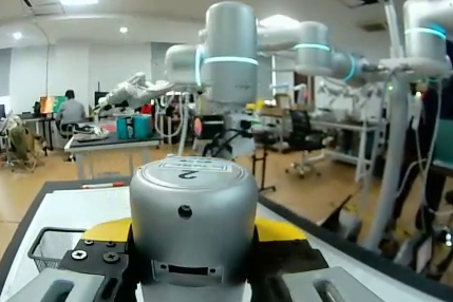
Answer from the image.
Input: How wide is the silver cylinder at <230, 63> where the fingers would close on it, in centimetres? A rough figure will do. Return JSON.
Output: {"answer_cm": 9}
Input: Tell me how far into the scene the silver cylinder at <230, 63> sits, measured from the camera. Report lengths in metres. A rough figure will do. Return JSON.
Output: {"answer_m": 0.36}
